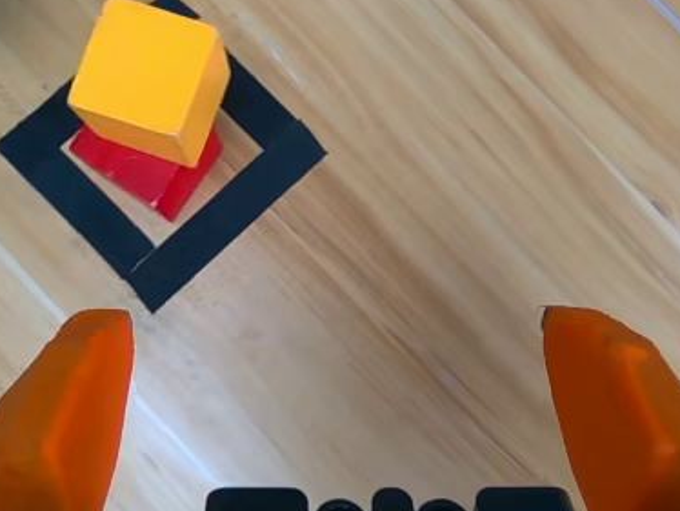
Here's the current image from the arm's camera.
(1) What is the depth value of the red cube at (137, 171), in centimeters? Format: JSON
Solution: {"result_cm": 26.7}
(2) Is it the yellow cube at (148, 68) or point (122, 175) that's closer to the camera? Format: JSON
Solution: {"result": "yellow cube at (148, 68)"}
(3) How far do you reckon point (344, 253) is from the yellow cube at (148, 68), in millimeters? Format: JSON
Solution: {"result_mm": 117}
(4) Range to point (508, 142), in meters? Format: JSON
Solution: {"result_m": 0.317}
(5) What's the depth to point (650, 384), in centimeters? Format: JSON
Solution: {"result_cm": 11.6}
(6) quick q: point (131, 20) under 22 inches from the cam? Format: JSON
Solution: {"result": true}
